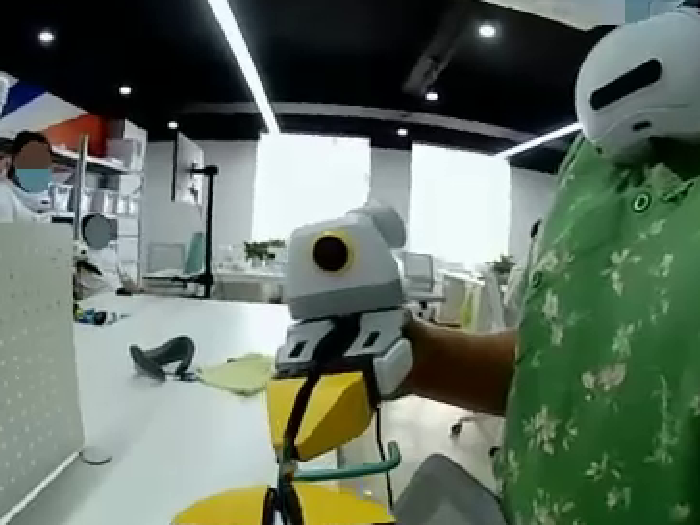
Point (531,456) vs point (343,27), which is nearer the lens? point (531,456)
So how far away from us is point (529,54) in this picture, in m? roughly 3.37 metres
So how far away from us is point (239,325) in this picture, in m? roughly 1.49 metres
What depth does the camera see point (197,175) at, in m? roughly 2.24 metres
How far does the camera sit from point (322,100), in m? roughly 5.02 metres
